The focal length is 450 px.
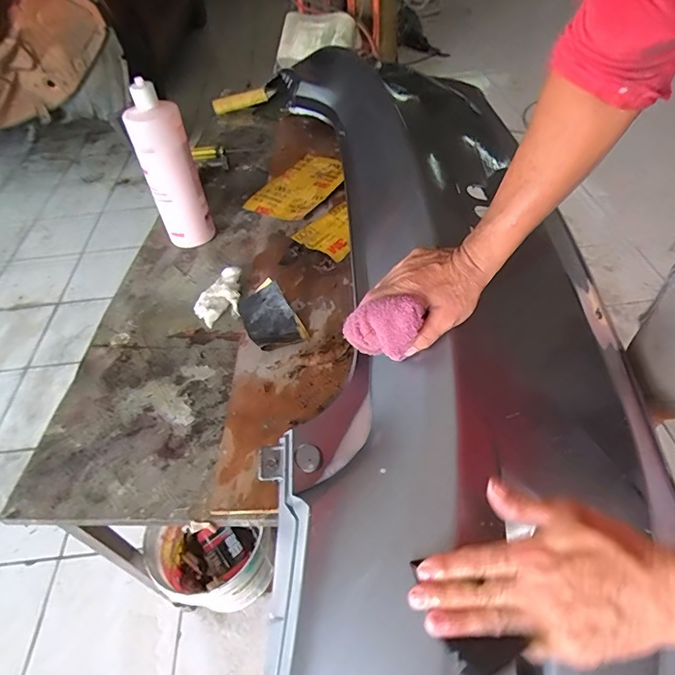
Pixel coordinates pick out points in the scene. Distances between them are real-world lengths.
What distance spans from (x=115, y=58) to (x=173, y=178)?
2.003m

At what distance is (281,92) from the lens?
117.7 centimetres

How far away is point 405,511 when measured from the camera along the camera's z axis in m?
0.431

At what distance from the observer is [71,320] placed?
151.9cm

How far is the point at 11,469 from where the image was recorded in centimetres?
117.2

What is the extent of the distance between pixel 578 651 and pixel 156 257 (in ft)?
2.438

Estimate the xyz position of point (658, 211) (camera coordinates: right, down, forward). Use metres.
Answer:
(1.152, -0.450, 1.617)

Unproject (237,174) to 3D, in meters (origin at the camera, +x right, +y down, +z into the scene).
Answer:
(-0.210, -0.343, 0.947)

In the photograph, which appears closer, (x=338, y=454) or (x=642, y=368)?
(x=338, y=454)

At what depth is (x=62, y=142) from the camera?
2.332m

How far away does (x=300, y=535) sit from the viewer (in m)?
0.427

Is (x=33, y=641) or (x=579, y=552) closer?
(x=579, y=552)

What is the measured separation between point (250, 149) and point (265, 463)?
0.779m

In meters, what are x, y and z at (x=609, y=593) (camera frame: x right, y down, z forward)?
(0.195, 0.184, 0.324)

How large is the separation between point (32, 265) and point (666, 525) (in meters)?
2.075

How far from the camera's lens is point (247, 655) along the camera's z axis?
882 millimetres

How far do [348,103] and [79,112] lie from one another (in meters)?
1.670

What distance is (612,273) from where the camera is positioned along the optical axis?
1517 mm

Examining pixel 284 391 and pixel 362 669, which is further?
pixel 284 391

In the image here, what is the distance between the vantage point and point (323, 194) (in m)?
0.851

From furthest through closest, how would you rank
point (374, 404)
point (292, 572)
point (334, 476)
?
point (374, 404) → point (334, 476) → point (292, 572)

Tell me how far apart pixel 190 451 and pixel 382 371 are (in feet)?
0.796

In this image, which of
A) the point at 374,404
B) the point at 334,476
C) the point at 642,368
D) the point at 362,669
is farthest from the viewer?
the point at 642,368
